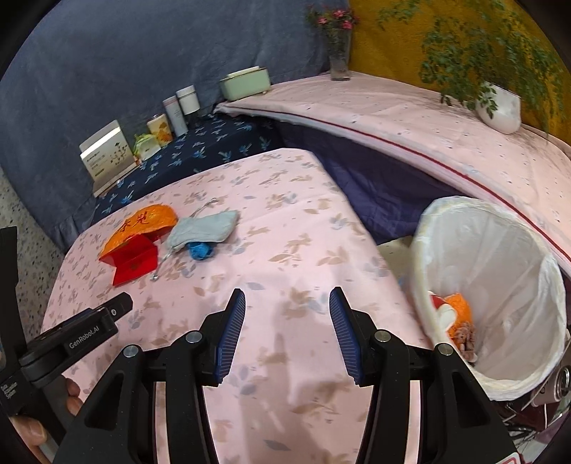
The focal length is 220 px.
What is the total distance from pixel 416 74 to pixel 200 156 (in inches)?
38.00

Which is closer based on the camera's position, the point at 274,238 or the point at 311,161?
the point at 274,238

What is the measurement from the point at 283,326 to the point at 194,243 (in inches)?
5.68

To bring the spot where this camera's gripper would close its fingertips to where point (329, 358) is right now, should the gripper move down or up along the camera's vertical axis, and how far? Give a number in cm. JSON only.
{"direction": "down", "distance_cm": 6.1}

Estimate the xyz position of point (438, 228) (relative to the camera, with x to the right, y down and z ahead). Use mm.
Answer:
(189, -15, 230)

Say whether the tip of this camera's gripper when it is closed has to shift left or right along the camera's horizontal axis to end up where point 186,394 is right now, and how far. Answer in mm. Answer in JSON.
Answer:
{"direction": "left", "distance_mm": 30}

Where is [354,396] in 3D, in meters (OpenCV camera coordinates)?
(0.053, 0.121, 0.135)

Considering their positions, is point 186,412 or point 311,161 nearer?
point 186,412

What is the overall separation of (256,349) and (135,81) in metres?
1.022

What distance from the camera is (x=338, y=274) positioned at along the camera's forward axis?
0.211 m

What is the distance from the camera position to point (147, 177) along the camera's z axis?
579 millimetres

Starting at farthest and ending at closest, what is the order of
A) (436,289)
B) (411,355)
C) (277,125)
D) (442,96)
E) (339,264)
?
(277,125) → (442,96) → (436,289) → (339,264) → (411,355)

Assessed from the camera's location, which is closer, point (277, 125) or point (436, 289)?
point (436, 289)

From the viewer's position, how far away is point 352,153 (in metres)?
0.596

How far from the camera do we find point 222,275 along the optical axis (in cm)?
23.8

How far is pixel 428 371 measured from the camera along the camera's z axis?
2.39 inches

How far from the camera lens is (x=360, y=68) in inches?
33.52

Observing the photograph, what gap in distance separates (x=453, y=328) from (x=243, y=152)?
76.4cm

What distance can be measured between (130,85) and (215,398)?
40.91 inches

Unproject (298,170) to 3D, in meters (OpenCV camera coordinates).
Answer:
(0.019, -0.114, 0.352)

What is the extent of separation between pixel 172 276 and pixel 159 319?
0.199 feet

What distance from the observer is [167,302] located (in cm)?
22.4

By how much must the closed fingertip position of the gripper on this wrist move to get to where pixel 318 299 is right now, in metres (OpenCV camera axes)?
(0.028, 0.019, 0.069)

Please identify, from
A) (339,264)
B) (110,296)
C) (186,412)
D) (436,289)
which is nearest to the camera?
(186,412)

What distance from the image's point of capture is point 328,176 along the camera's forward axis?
0.345 m

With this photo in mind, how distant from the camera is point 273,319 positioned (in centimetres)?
19.4

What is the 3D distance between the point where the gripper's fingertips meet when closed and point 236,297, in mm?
35
